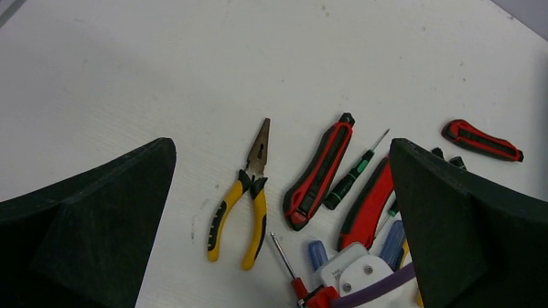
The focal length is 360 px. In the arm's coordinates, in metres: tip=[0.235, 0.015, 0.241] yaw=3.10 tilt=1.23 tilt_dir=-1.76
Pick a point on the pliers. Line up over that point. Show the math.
Pliers: pixel (251, 179)
Going straight down, the gripper lands at: (200, 192)
Offset right in the picture ~ 0.051 m
Offset up in the picture ~ 0.014 m
Picture right, in the arm's axes = (cos(yaw), sin(yaw)) = (cos(3.10), sin(3.10)) = (-0.999, 0.042)
Picture up, in the arm's axes = (-sin(yaw), cos(yaw)) = (-0.042, -0.999)
Move = offset right * picture right + offset up * picture up = 0.051 * (-0.999, 0.042) + 0.014 * (-0.042, -0.999) = (-0.052, -0.012) m
Target = tip + move = (0.235, 0.015) + (-0.052, -0.012) = (0.183, 0.003) m
Length of the move = sqrt((-0.052)**2 + (-0.012)**2) = 0.053 m
Lined up already (within 0.02 m)? 0.053 >= 0.02, so no
